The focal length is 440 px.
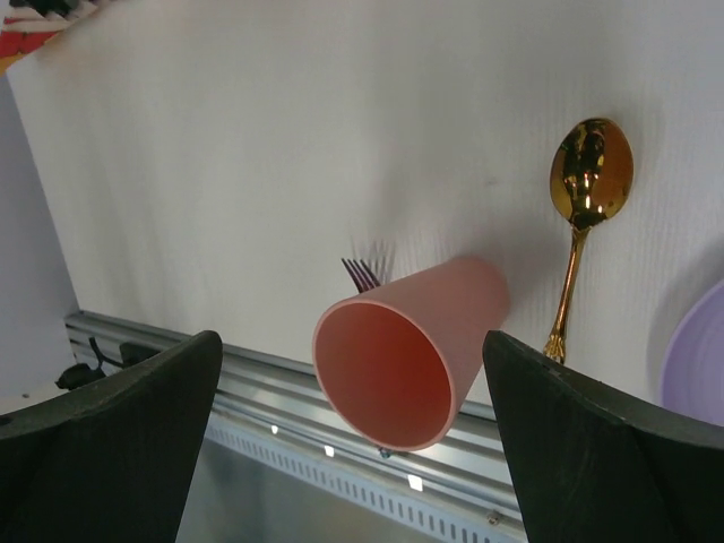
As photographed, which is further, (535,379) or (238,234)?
(238,234)

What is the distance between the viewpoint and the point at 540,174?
10.74 inches

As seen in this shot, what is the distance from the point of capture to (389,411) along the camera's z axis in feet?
0.832

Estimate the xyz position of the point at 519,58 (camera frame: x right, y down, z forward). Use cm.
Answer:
(9.3, -12.8, 26.0)

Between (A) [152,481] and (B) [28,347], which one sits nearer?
(A) [152,481]

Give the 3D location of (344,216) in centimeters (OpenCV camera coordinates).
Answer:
(-1.4, -4.9, 36.9)

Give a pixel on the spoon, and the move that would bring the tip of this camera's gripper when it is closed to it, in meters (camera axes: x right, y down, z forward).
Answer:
(585, 192), offset (0.122, -0.064, 0.084)

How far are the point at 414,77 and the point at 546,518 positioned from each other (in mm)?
275

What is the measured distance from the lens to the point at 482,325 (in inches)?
9.67

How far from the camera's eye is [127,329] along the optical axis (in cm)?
66.2

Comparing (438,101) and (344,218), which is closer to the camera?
(438,101)

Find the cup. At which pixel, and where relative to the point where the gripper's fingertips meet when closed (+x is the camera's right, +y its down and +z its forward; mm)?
(408, 352), offset (34, 29, 135)

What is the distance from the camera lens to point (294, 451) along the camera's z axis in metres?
0.504

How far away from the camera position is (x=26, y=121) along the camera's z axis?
25.73 inches

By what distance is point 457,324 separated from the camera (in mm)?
223

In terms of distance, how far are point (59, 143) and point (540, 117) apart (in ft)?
2.112

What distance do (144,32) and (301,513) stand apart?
563 millimetres

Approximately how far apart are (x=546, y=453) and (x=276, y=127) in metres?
0.346

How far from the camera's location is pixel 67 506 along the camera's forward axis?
70mm
